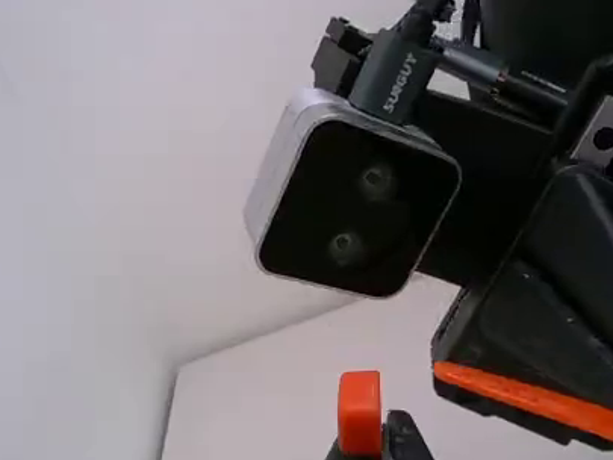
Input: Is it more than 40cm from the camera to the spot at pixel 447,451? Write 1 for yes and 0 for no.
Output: 1
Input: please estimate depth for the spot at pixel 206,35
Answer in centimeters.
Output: 83.9cm
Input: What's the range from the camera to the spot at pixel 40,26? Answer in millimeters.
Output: 820mm
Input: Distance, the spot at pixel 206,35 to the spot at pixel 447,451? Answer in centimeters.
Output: 62.5cm
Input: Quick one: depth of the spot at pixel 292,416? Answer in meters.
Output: 0.790m
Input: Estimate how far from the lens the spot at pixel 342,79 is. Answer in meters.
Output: 0.145m
